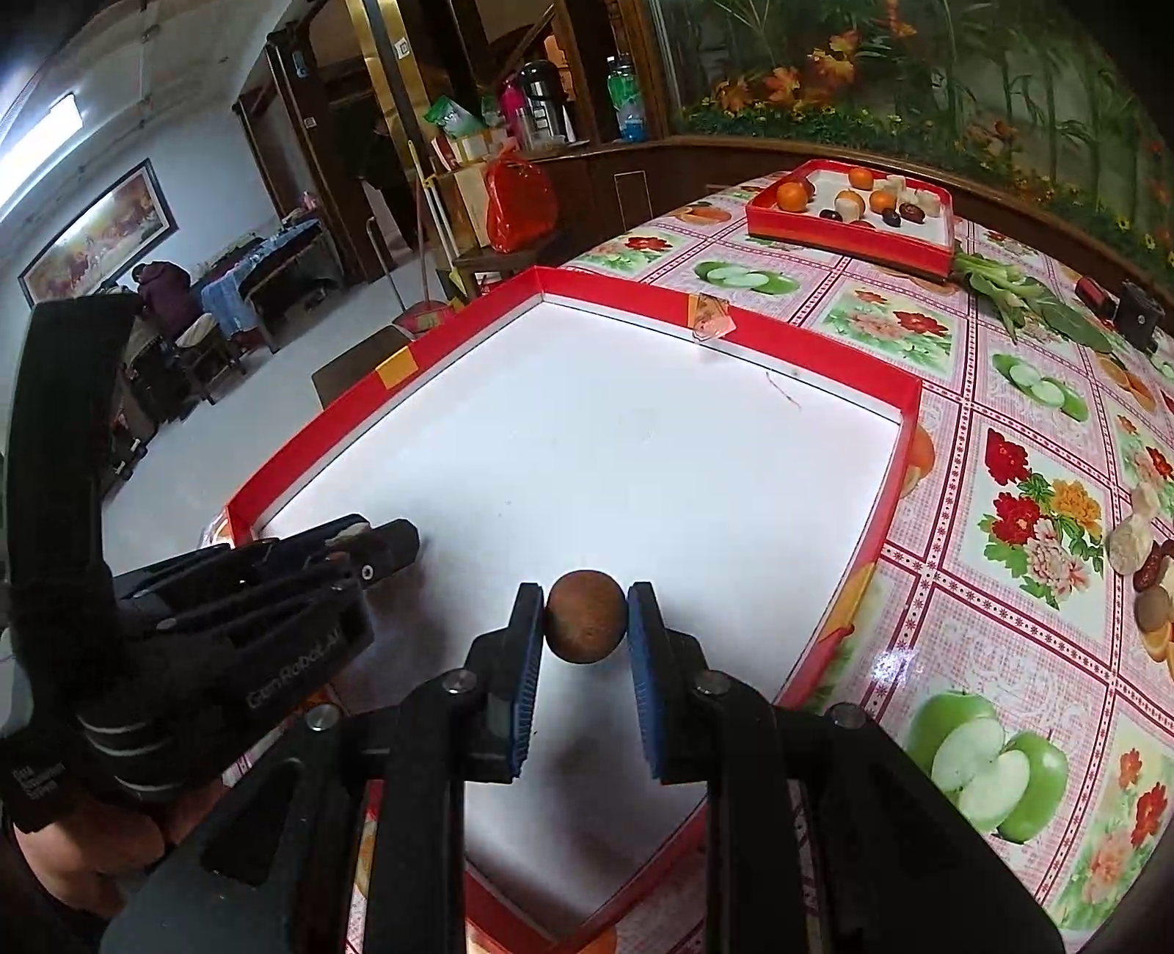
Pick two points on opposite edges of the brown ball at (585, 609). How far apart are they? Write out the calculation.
Actual size ≈ 2.3 cm
Edges: (585, 570), (585, 663)
Size in pixels = 663 - 570 = 93 px
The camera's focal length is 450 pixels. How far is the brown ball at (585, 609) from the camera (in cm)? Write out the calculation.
Depth = focal length * actual size / size in pixels = 450 * 2.3 / 93 = 11.1 cm
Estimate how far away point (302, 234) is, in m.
2.266
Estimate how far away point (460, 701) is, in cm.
7.1
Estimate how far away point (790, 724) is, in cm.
6.8
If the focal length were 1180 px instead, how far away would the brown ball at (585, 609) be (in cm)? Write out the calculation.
Depth = focal length * actual size / size in pixels = 1180 * 2.3 / 93 = 29.2 cm
